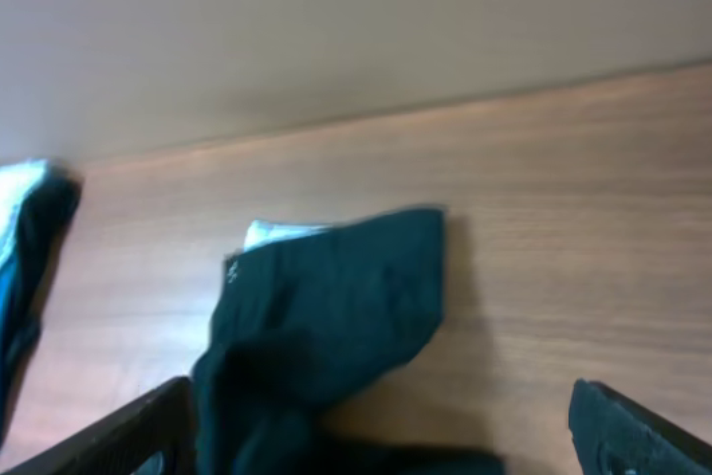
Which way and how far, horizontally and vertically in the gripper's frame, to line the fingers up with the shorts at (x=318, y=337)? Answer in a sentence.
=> Go 2.6 inches left and 6.5 inches down.
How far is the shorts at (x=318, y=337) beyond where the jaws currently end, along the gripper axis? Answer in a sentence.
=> That'd be 9.5 inches.
